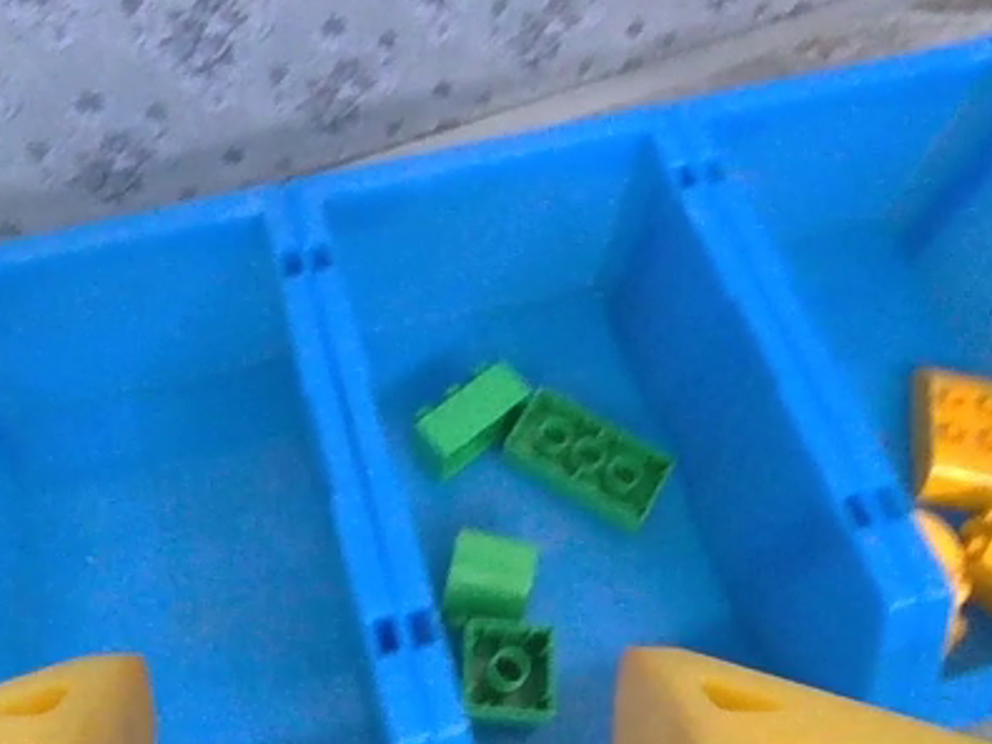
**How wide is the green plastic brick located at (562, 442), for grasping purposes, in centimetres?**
3.4

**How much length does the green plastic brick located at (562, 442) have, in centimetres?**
6.4

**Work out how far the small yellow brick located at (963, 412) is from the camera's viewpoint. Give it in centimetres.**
41.8

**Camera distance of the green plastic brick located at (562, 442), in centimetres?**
42.0

